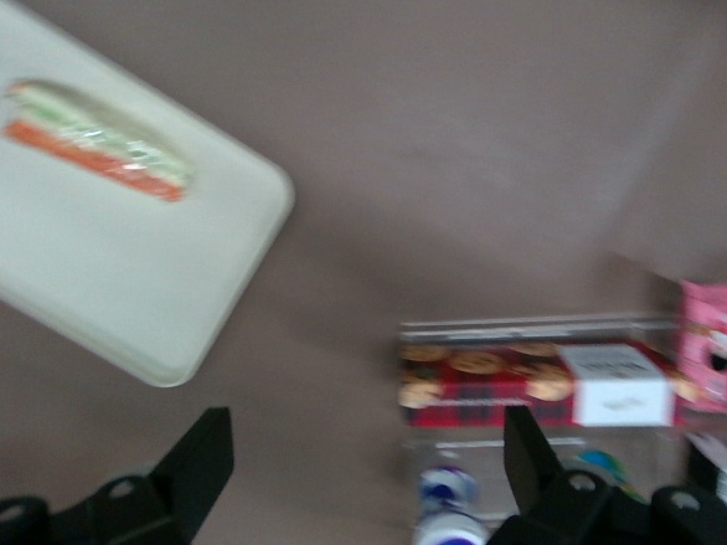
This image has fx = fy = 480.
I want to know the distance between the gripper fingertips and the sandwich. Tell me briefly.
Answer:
Close to 447 mm.
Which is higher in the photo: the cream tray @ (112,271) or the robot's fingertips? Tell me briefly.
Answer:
In the photo, the cream tray @ (112,271) appears higher than the robot's fingertips.
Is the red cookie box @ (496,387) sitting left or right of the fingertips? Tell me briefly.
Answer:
Looks like right.
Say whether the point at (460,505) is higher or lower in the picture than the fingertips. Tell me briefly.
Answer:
In the picture, the point at (460,505) appears lower than the fingertips.
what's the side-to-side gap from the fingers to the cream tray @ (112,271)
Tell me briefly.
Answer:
Just about 294 mm to the left.
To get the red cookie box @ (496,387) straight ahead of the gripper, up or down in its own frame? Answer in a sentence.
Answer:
It's down.
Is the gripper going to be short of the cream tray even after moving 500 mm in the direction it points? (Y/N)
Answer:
N
